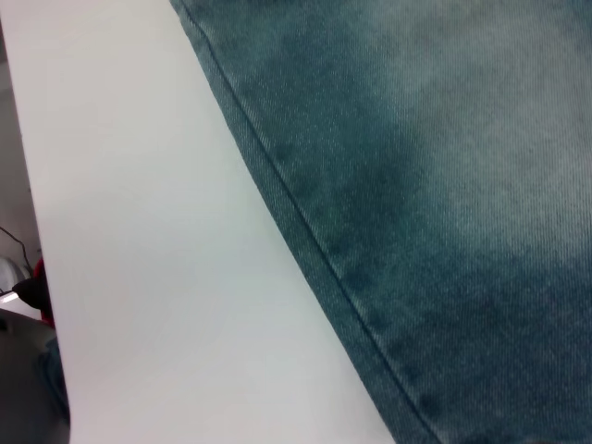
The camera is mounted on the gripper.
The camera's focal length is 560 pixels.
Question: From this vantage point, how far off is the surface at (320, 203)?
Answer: Somewhere near 23.0 centimeters.

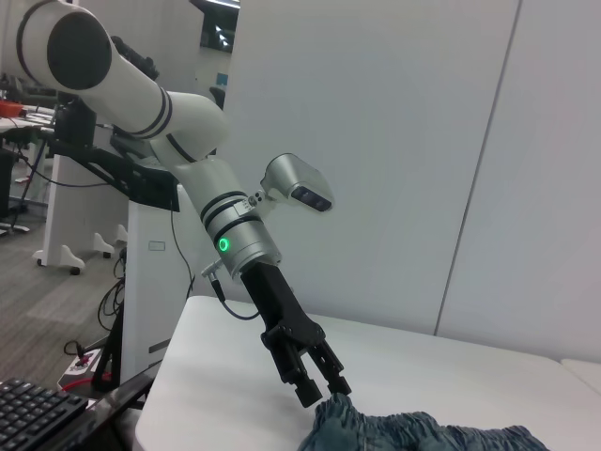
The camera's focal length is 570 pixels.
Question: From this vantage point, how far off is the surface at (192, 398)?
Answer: Somewhere near 55.0 centimeters.

